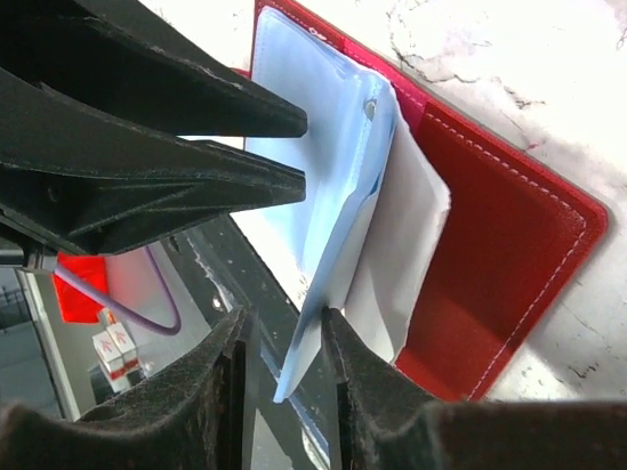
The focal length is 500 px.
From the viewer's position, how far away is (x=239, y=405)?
0.323 feet

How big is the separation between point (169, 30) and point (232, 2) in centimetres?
9.3

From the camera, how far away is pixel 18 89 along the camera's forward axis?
10.9 centimetres

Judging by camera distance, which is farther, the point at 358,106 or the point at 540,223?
the point at 358,106

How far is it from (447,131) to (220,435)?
0.102 meters

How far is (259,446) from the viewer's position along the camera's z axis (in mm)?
374

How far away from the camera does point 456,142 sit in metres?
0.140

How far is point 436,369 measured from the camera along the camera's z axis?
17.5 centimetres

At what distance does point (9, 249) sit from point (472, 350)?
0.499ft

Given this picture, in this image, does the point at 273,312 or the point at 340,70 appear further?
the point at 273,312

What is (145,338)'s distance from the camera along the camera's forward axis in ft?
2.190

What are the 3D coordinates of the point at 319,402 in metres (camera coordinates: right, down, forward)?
(0.003, 0.093, 0.272)

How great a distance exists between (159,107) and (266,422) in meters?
0.252

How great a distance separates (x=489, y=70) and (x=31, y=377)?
228.2 cm

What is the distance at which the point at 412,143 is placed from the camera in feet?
0.457

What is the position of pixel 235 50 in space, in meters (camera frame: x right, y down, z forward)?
(-0.037, -0.088, 0.239)

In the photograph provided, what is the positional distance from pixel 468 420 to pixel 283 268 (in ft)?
0.756

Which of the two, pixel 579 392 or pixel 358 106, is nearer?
pixel 579 392

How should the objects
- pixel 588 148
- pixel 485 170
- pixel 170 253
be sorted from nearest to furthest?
1. pixel 588 148
2. pixel 485 170
3. pixel 170 253

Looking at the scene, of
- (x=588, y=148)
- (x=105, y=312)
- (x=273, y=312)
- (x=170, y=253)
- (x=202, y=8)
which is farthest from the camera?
(x=105, y=312)

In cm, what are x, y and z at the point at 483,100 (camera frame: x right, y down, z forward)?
(4.5, -3.6, 13.4)

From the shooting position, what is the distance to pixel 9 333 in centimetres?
206.0

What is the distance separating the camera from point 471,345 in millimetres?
158
